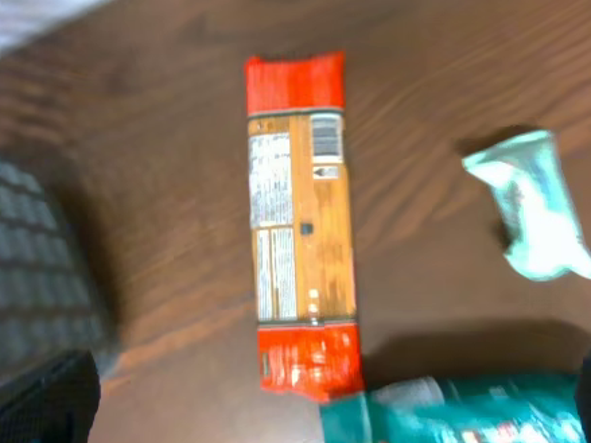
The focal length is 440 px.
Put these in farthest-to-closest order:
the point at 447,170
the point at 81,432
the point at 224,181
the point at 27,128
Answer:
the point at 27,128, the point at 224,181, the point at 447,170, the point at 81,432

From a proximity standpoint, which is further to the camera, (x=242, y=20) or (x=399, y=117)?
(x=242, y=20)

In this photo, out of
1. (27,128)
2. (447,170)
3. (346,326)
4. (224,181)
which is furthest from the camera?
(27,128)

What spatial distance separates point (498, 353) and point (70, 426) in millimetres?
350

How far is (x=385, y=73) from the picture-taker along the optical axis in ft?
1.33

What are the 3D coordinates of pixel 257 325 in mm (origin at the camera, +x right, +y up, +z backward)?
(-30, -85, -362)

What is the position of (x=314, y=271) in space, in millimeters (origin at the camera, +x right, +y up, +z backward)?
(16, -41, -359)

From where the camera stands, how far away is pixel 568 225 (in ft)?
1.07

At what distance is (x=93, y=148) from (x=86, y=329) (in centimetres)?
17.9

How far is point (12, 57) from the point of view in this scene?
47.0cm

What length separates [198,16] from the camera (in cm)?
44.3

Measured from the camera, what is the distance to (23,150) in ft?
1.49

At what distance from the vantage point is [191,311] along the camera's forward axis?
0.40 m

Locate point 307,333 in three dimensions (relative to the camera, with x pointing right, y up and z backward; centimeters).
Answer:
(1.1, -8.9, -35.0)

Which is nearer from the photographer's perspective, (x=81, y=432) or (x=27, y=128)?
(x=81, y=432)

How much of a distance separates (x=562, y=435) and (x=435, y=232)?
0.589ft

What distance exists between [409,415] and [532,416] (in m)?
0.09

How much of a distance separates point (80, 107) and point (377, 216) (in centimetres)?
30.8

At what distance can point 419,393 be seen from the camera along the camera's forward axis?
0.31 meters

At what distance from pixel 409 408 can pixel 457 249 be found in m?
0.14

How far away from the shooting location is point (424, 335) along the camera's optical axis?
0.37m

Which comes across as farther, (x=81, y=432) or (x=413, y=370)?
(x=413, y=370)

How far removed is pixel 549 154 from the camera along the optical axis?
34.3cm
